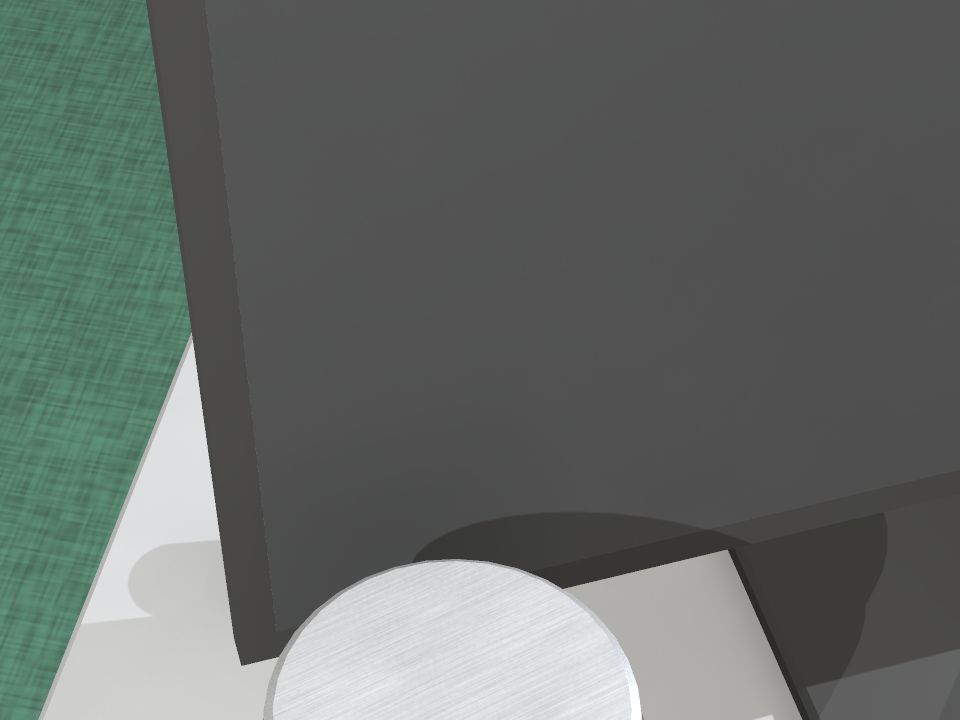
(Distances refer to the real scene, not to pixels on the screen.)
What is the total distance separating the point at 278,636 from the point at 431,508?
51 millimetres

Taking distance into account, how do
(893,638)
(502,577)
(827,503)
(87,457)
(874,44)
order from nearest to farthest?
1. (874,44)
2. (502,577)
3. (827,503)
4. (893,638)
5. (87,457)

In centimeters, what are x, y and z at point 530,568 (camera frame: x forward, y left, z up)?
(56.1, -1.2, -4.9)

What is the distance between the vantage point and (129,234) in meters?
2.062

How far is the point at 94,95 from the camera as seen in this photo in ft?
7.134

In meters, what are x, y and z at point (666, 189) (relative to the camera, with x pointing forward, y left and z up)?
(0.477, -0.037, 0.034)

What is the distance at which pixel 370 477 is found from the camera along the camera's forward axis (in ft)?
1.701

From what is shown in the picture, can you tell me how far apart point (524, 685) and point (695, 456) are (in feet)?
0.301

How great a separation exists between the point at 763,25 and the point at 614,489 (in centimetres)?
13.6

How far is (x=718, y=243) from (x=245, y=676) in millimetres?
227

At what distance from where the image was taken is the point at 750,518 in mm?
572

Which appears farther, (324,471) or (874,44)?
(324,471)

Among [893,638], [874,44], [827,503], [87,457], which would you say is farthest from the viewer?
[87,457]

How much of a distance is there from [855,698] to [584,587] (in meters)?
0.083

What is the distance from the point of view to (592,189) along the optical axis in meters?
0.470

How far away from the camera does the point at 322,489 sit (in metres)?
0.517

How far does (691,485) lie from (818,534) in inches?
5.14

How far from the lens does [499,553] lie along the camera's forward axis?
55.3 centimetres

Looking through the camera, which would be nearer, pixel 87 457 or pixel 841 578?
pixel 841 578

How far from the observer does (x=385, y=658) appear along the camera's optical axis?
1.575 ft

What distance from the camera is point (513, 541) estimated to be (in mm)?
551

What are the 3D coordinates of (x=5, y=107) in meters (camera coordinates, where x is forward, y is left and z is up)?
(2.164, 0.426, 0.227)

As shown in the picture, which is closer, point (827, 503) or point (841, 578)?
point (827, 503)
